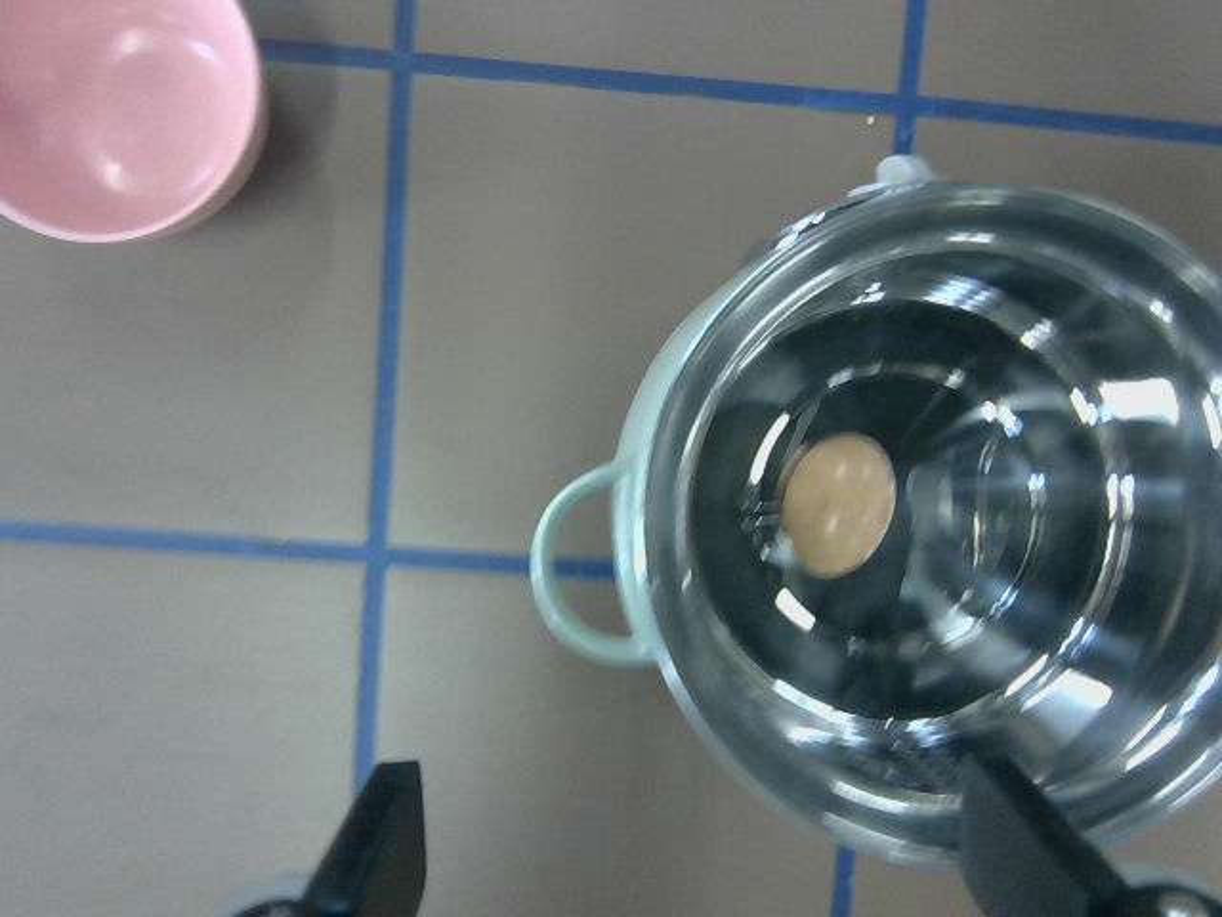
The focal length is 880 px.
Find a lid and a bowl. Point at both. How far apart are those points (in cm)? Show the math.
Lid: at (936, 467), depth ~ 39.9 cm
Bowl: at (134, 109), depth ~ 40.7 cm
Difference across the image ~ 40.3 cm
Depth difference = 40.7 - 39.9 = 0.8 cm
Total distance = sqrt(difference across the image**2 + depth difference**2) = sqrt(40.3**2 + 0.8**2) = 40.3 cm
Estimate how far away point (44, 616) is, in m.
0.425
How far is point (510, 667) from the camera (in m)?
0.433
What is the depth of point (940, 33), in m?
0.429
